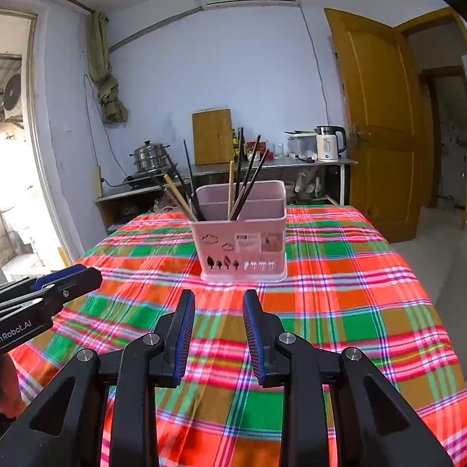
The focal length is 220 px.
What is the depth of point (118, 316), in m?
0.320
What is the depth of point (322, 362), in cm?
6.3
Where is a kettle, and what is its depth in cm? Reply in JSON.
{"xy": [327, 140], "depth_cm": 116.5}
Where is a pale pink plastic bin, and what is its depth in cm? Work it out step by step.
Pixel: (245, 250)
Edge pixels: (192, 233), (284, 231)
Size in pixels = √((284 − 192)² + (233 − 231)²) = 92 px
Actual size ≈ 13.9 cm
Depth = focal length × actual size ÷ size in pixels = 220 × 13.9 ÷ 92 = 33.2 cm
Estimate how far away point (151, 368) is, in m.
0.064
